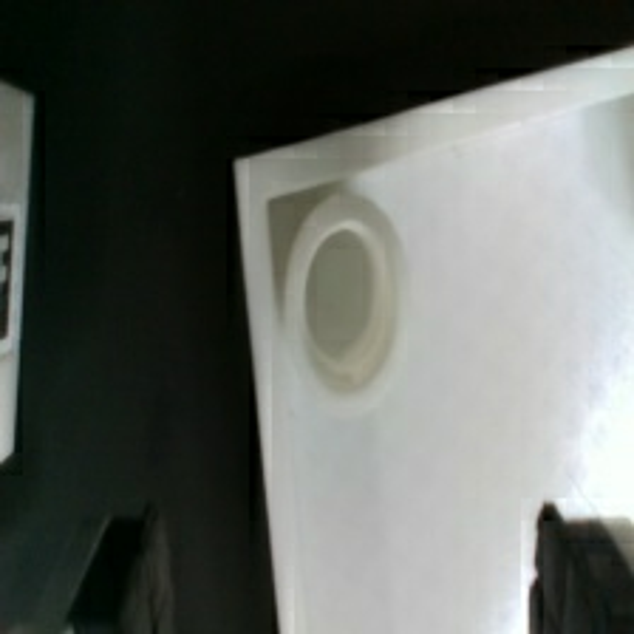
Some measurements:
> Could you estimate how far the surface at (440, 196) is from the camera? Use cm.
It's 14 centimeters away.
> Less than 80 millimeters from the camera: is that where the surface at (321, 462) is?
No.
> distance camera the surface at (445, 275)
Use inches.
Approximately 6 inches.
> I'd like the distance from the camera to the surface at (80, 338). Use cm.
Around 14 centimeters.
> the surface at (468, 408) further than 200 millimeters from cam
No.
